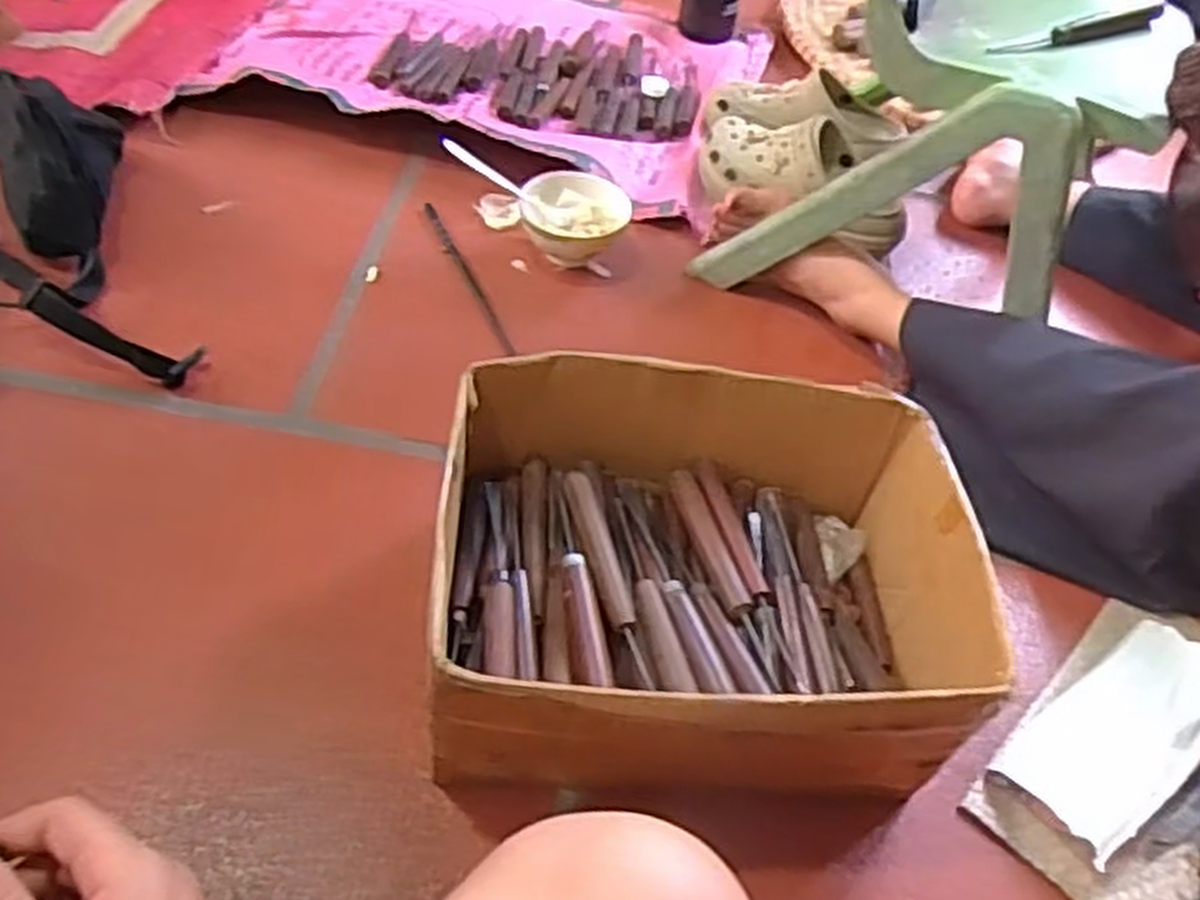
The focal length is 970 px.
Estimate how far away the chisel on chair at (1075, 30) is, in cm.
86.9
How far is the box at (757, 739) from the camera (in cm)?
62.6
